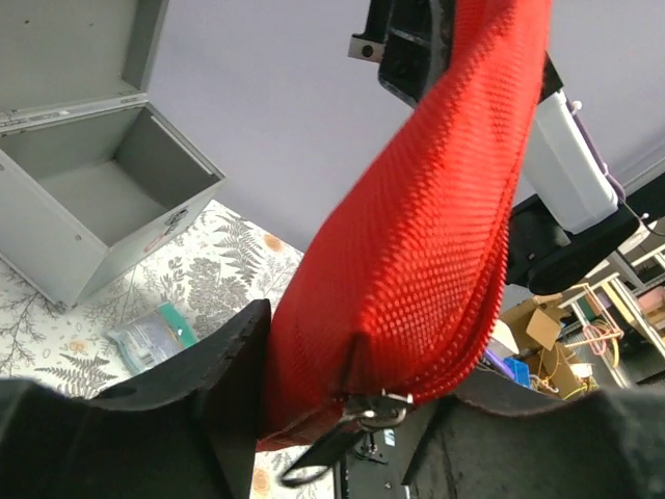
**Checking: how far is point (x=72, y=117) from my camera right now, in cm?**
Point (x=72, y=117) sits about 50.2 cm away.

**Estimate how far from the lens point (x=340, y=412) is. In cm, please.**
That's 8.3 cm.

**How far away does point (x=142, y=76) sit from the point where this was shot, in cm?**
Roughly 60.8 cm from the viewpoint.

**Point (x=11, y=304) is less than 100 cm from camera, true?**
yep

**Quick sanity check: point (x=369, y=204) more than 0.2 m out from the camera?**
nope

